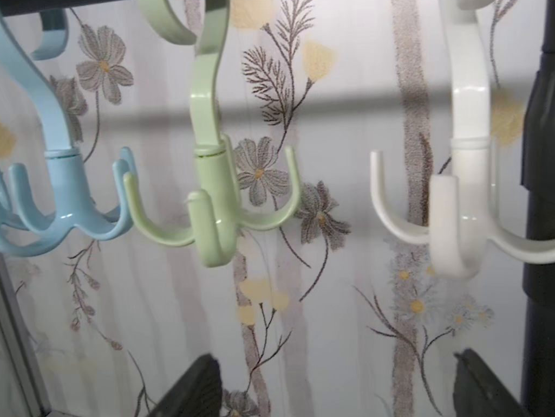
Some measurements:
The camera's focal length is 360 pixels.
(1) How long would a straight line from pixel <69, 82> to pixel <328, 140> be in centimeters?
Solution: around 45.1 cm
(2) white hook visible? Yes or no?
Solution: yes
